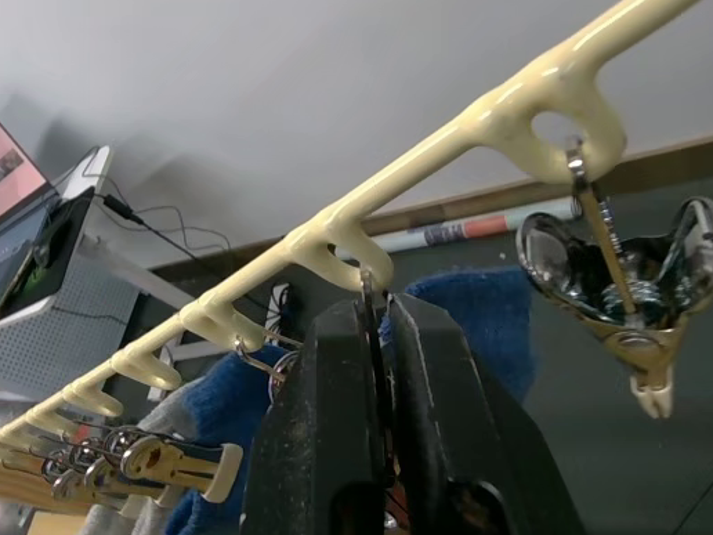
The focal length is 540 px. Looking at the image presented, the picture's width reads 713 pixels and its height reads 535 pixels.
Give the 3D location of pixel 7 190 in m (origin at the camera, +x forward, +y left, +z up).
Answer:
(1.138, 0.765, 0.169)

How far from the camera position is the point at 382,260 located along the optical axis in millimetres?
108

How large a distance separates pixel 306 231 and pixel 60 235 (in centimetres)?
104.2

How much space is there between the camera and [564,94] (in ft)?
0.269

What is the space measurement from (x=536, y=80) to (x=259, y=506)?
0.070m

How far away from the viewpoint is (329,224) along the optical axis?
104 mm

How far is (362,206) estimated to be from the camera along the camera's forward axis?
0.101m

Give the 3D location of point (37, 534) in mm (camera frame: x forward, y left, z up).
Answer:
(615, 373, -312)

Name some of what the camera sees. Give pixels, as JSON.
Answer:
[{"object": "clip", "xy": [285, 365]}]

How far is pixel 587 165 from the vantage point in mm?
93

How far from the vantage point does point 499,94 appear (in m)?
0.086

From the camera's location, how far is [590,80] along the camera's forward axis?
8.1cm

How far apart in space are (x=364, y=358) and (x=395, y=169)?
0.038 meters

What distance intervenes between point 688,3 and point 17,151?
1247 mm

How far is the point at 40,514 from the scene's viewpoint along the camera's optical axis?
63.0cm
